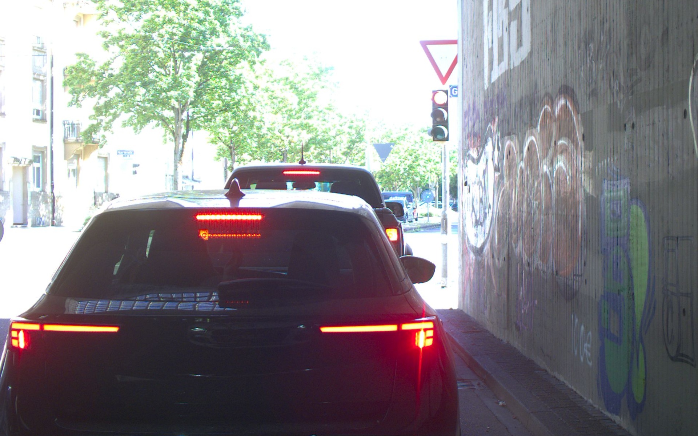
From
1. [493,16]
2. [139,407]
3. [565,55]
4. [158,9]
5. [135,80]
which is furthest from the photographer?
[135,80]

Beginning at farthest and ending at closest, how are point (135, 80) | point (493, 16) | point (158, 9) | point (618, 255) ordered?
point (135, 80), point (158, 9), point (493, 16), point (618, 255)

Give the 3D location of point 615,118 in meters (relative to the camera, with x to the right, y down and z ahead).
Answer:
(1.72, -0.60, 7.96)

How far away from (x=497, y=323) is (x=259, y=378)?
925cm

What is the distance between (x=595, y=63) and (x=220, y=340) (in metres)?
5.02

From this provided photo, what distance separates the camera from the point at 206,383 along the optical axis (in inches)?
166

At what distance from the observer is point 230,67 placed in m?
56.8

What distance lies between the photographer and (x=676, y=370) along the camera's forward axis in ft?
21.5

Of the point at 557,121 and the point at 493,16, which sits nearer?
the point at 557,121

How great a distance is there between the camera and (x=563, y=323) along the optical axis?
984cm

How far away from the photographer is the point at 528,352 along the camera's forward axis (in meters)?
11.4

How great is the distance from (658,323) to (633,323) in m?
0.56

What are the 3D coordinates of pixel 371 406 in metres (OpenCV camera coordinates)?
(0.08, 0.66, 4.27)

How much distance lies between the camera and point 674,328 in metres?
6.66

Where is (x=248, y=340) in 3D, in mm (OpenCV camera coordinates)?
(-337, 435, 4289)

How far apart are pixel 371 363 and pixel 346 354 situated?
283 millimetres

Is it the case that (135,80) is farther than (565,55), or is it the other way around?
(135,80)

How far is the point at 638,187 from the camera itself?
24.2ft

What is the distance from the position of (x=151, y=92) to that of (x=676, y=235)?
4803 cm

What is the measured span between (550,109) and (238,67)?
46635 millimetres

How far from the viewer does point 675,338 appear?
21.7 feet

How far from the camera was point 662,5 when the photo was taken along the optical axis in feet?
22.6

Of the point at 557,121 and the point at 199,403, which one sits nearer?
the point at 199,403
